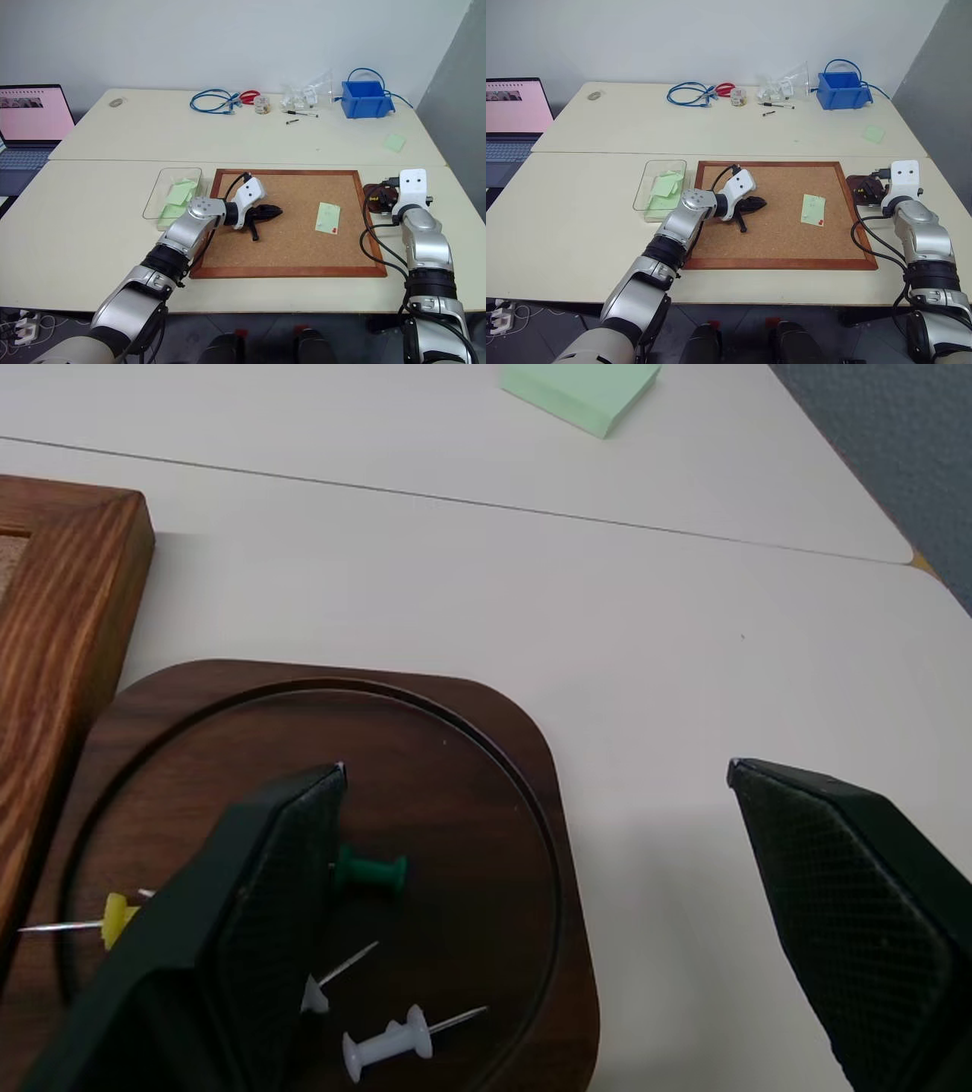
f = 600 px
<question>Under 6 cm from the camera, the green pushpin @ x=368, y=872? Return a boolean.</question>
<answer>False</answer>
<question>Under 5.6 cm from the camera, the dark brown tray @ x=456, y=775? Return a boolean.</question>
<answer>False</answer>
<question>Under 30 cm from the camera, the spot at pixel x=497, y=763? Return a boolean.</question>
<answer>True</answer>
